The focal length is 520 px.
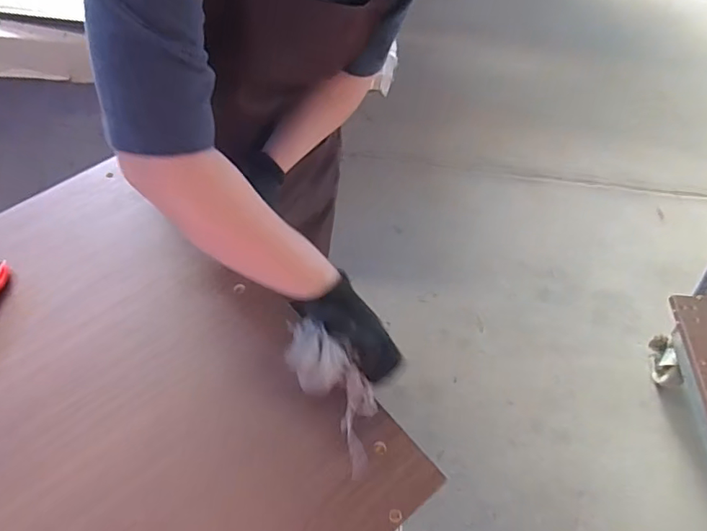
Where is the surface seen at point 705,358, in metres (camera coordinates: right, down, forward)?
(0.716, 0.195, 1.099)

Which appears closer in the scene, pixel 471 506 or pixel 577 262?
pixel 471 506

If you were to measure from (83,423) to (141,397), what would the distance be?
5.9 centimetres

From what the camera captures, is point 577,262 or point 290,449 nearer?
point 290,449

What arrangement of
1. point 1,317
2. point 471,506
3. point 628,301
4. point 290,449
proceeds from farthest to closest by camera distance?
point 628,301 → point 471,506 → point 1,317 → point 290,449

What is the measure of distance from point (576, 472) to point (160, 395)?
116.2 centimetres

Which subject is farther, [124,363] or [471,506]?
[471,506]

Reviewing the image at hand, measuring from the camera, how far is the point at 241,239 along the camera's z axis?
47.7 cm

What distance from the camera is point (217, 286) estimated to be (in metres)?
0.593

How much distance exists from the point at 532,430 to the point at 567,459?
10.4 cm

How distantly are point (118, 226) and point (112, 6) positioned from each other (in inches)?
12.19

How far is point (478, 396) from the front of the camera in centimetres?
135.0

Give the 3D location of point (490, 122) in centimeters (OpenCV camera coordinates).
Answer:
(47.8, -49.9, 192.1)

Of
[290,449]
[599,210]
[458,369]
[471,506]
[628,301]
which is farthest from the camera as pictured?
[599,210]

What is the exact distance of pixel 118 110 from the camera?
416mm

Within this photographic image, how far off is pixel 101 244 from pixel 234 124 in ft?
0.726

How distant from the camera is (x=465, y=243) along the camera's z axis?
63.85 inches

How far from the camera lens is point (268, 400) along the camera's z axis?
0.513 m

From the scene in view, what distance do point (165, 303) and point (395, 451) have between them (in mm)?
299

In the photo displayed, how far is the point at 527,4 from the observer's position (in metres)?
2.446

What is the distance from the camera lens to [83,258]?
23.78 inches

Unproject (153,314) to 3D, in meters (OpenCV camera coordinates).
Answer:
(-0.224, 0.056, 0.568)

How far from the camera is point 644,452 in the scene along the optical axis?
4.470ft
